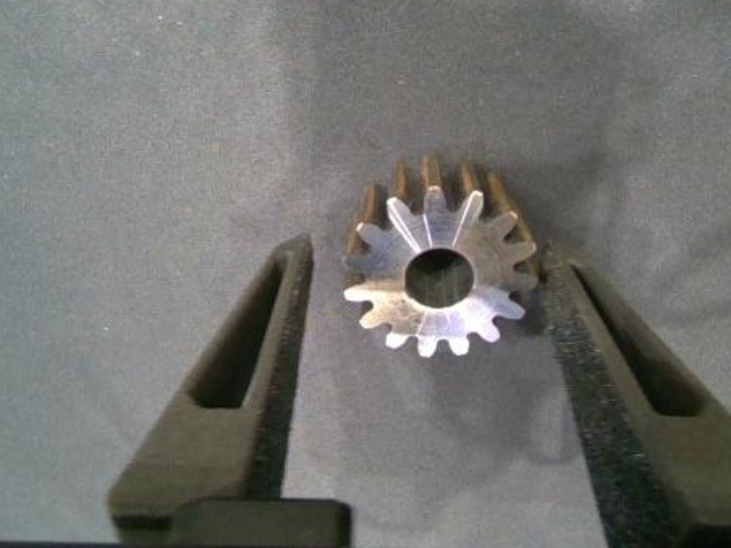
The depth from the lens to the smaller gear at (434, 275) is 12 cm.
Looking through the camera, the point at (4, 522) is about 21 cm away.
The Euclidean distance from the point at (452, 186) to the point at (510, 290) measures 3 cm.
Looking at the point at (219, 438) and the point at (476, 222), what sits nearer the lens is the point at (219, 438).
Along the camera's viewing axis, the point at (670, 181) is 13 cm out.
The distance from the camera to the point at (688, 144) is 12 cm.
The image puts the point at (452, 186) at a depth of 13 cm.
